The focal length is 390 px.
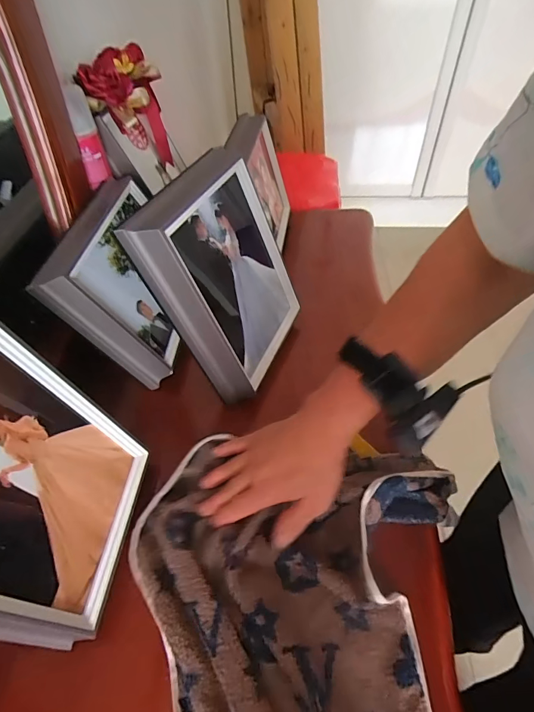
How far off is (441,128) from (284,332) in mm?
1524

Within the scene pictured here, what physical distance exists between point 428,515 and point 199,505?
0.221m

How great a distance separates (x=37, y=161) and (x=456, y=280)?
45.7cm

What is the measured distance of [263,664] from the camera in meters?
0.308

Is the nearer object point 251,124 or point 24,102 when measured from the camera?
point 24,102

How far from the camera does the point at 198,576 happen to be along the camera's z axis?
333 millimetres

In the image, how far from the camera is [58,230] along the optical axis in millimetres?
475

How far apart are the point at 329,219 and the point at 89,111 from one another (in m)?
0.437

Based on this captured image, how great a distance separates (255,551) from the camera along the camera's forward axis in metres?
0.351

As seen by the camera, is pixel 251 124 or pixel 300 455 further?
pixel 251 124

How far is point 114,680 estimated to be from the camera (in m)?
0.457

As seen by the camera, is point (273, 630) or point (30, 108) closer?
point (273, 630)

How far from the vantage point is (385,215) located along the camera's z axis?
5.697 ft

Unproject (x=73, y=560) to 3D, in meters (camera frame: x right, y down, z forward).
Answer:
(-0.156, 0.164, 0.314)

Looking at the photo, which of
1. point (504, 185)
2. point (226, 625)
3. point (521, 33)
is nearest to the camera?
point (504, 185)

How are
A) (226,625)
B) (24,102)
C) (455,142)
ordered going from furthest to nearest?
(455,142) → (24,102) → (226,625)

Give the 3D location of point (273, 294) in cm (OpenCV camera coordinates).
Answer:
(0.9, -7.8, 50.2)

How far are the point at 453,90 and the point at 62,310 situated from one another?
1688 mm

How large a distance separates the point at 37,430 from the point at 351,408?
0.806 feet

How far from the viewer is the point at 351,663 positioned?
0.308m

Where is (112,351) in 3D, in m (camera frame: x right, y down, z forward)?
(-0.171, -0.005, 0.435)

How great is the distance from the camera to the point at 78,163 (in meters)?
0.481

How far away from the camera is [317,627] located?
323 mm
